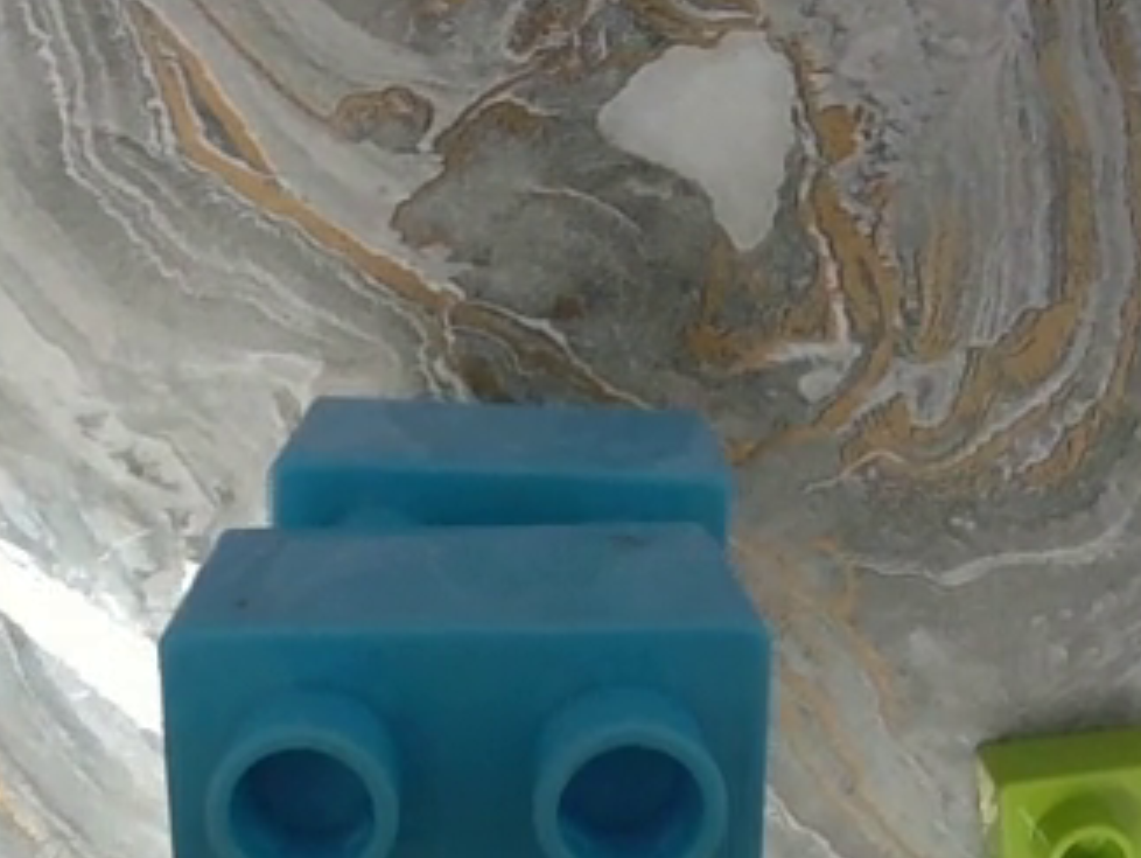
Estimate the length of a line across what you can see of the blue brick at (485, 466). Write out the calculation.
Actual size ≈ 3.1 cm
Opposite edges: (278, 461), (729, 472)
Size in pixels = √((729 - 278)² + (472 - 461)²) = 451 px
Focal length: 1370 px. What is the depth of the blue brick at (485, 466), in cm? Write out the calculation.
Depth = focal length × actual size / size in pixels = 1370 × 3.1 / 451 = 9.4 cm
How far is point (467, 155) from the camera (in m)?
0.143
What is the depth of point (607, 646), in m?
0.070
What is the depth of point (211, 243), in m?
0.147
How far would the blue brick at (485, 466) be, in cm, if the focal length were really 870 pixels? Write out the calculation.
Depth = focal length × actual size / size in pixels = 870 × 3.1 / 451 = 6.0 cm
